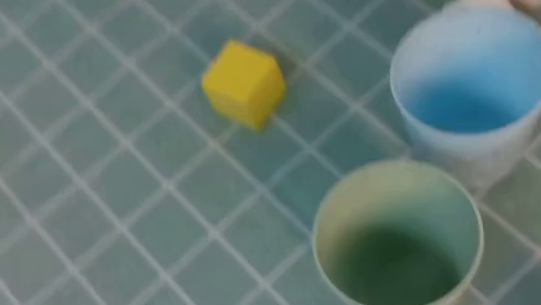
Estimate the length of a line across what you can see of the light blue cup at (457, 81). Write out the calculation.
Physical span ≈ 7.7 cm
Edge pixels: (397, 51), (535, 121)
Span in pixels = sqrt((535 - 397)^2 + (121 - 51)^2) = 155 px
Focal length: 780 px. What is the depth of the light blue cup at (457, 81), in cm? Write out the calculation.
Depth = focal length * physical span / span in pixels = 780 * 7.7 / 155 = 38.7 cm
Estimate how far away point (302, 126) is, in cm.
46.3
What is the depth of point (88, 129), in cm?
49.6
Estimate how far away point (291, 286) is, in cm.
42.7
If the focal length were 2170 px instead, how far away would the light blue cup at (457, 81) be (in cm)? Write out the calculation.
Depth = focal length * physical span / span in pixels = 2170 * 7.7 / 155 = 107.8 cm
